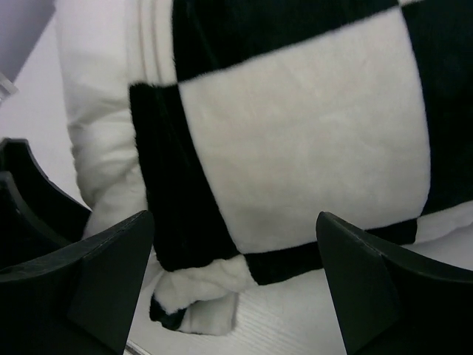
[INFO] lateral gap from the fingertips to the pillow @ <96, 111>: 10 cm to the left.
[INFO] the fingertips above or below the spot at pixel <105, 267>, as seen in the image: Above.
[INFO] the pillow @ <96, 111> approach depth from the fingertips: 10 cm.
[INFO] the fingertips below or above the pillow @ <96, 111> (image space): Below.
